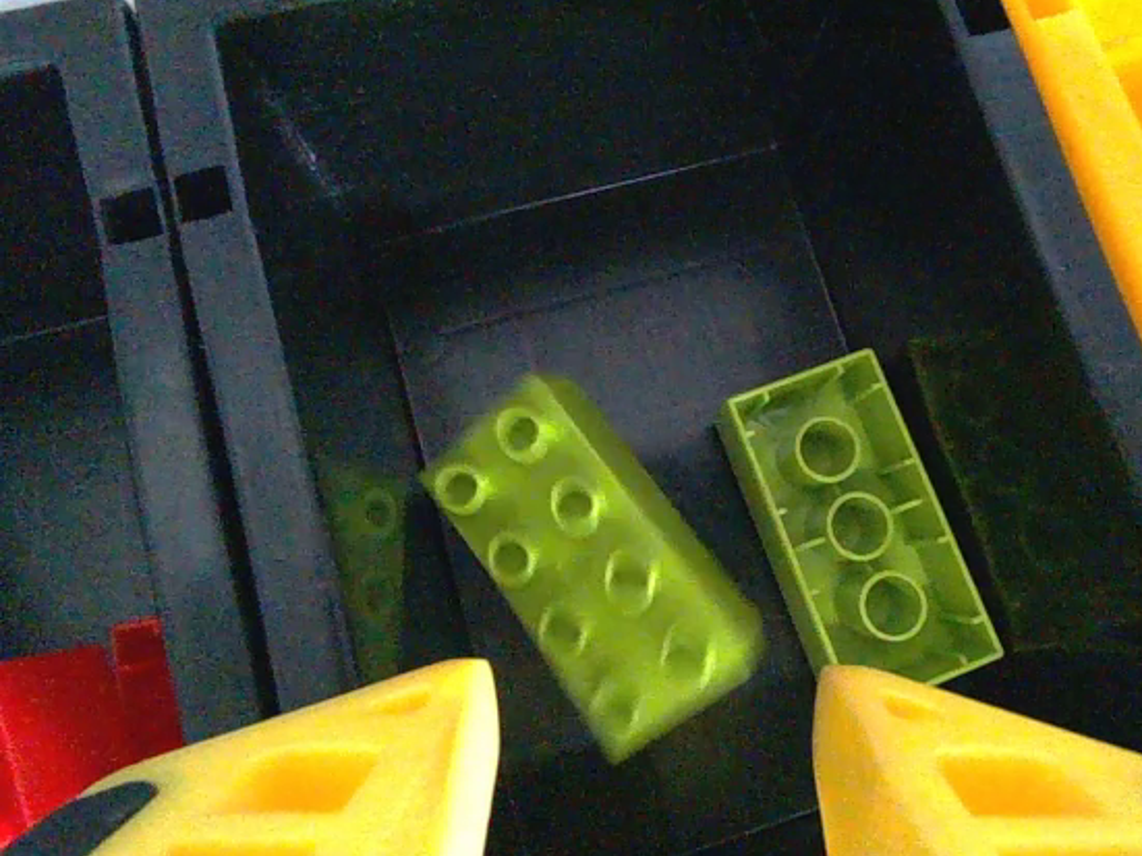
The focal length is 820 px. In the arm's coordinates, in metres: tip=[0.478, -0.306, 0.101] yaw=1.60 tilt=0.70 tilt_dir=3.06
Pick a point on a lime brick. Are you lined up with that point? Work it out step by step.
Lime brick: at (595, 564)
Going straight down, the gripper lands at: (628, 673)
Gap right in the image ≈ -0.005 m
Gap up in the image ≈ 0.018 m
Image right, in the arm's axes = (cos(yaw), sin(yaw)) = (cos(1.60), sin(1.60)) = (-0.029, 1.000)
Image up, in the arm's axes = (-sin(yaw), cos(yaw)) = (-1.000, -0.029)
Move = gap right × image right + gap up × image up = -0.005 × (-0.029, 1.000) + 0.018 × (-1.000, -0.029) = (-0.018, -0.006) m
Target = tip + move = (0.478, -0.306) + (-0.018, -0.006) = (0.460, -0.312) m
Length of the move = √((-0.018)² + (-0.006)²) = 0.019 m
Lined up (within 0.02 m)? 0.019 < 0.02, so yes
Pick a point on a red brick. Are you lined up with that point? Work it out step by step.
Red brick: at (75, 714)
Going straight down, the gripper lands at: (628, 673)
Gap right in the image ≈ -0.090 m
Gap up in the image ≈ -0.007 m
Image right, in the arm's axes = (cos(yaw), sin(yaw)) = (cos(1.60), sin(1.60)) = (-0.029, 1.000)
Image up, in the arm's axes = (-sin(yaw), cos(yaw)) = (-1.000, -0.029)
Move = gap right × image right + gap up × image up = -0.090 × (-0.029, 1.000) + (-0.007) × (-1.000, -0.029) = (0.010, -0.090) m
Target = tip + move = (0.478, -0.306) + (0.010, -0.090) = (0.488, -0.396) m
Length of the move = √(0.010² + (-0.090)²) = 0.091 m
Lined up (within 0.02 m)? 0.091 ≥ 0.02, so no
